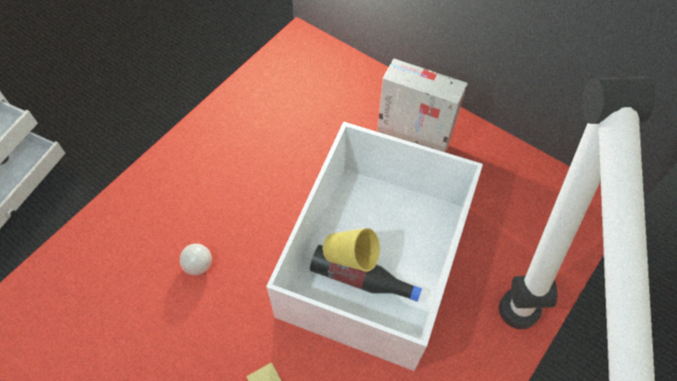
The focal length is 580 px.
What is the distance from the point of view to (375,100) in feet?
4.88

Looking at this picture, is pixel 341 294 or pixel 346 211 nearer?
pixel 341 294

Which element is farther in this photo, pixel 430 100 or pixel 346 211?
pixel 346 211

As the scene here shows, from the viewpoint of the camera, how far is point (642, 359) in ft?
2.23

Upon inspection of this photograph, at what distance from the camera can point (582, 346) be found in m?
2.08

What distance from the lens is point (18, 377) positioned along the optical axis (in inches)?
43.93

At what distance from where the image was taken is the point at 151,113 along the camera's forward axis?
261.4 centimetres

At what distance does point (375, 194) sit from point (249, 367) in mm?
476

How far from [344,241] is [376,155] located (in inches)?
9.99

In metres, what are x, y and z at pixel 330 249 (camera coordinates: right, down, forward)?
(-0.015, 0.116, 1.136)

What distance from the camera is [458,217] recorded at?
1.31m

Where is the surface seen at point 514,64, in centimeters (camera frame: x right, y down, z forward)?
(38.2, -27.3, 127.1)

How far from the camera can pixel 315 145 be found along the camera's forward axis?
1412 mm

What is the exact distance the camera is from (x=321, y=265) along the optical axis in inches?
46.80

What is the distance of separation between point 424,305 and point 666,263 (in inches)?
59.37

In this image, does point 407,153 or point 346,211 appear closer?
point 407,153

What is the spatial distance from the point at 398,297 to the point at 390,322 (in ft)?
0.19

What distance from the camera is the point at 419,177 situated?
50.83 inches

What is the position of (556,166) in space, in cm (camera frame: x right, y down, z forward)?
(51.6, -5.6, 138.6)

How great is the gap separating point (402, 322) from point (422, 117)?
444 millimetres

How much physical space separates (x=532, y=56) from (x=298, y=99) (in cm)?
57.2
